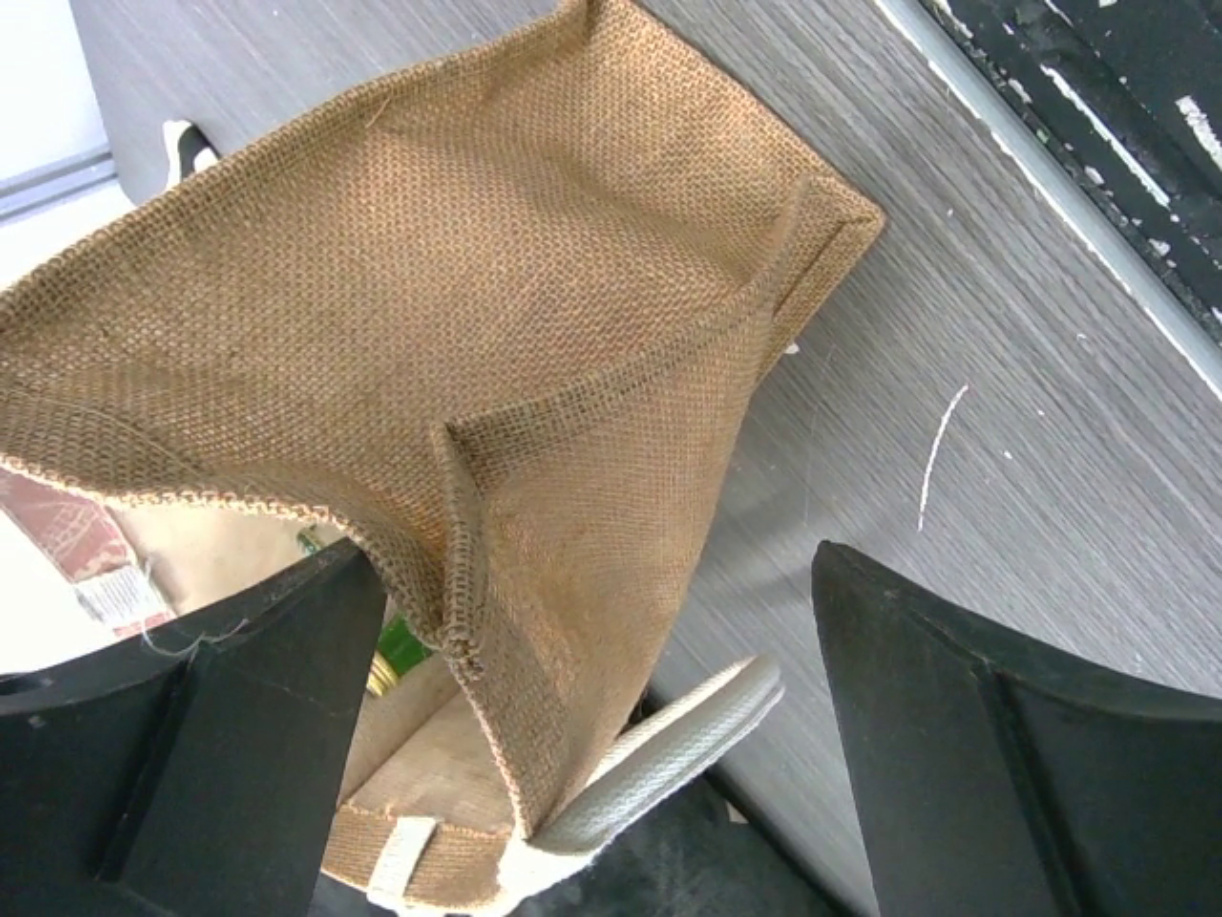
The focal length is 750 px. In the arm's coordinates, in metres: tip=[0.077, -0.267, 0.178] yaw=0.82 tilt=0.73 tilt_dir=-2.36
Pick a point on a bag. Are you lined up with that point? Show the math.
Bag: pixel (464, 323)
Spot straight below the gripper: (965, 215)
Gap right in the picture ≈ -0.080 m
Gap up in the picture ≈ -0.006 m
Picture right, in the arm's axes = (cos(yaw), sin(yaw)) = (cos(0.82), sin(0.82)) = (0.682, 0.731)
Picture up, in the arm's axes = (-sin(yaw), cos(yaw)) = (-0.731, 0.682)
Move = gap right * picture right + gap up * picture up = -0.080 * (0.682, 0.731) + (-0.006) * (-0.731, 0.682) = (-0.050, -0.063) m
New position = tip + move = (0.077, -0.267) + (-0.050, -0.063) = (0.027, -0.330) m
Distance to move = sqrt((-0.050)^2 + (-0.063)^2) = 0.080 m
Lined up (within 0.02 m)? 0.080 >= 0.02, so no
